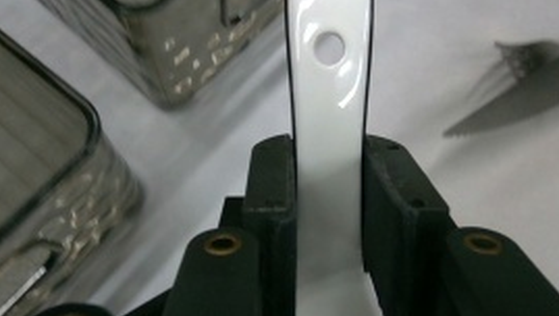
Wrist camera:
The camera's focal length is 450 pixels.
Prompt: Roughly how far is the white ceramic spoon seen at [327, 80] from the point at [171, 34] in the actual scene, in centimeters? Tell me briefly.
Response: About 7.5cm apart.

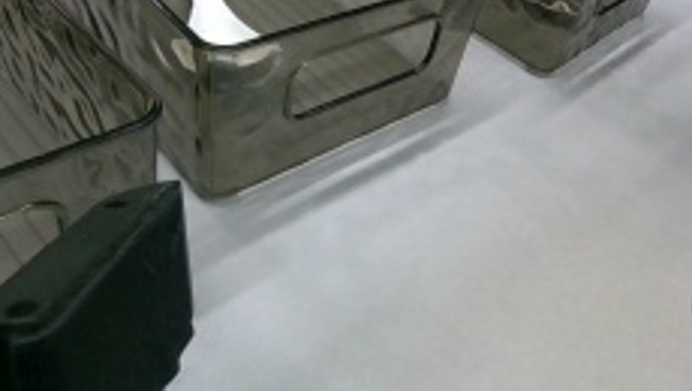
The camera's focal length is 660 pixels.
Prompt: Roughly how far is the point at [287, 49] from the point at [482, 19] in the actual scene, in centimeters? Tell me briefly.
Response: About 19.2cm apart.

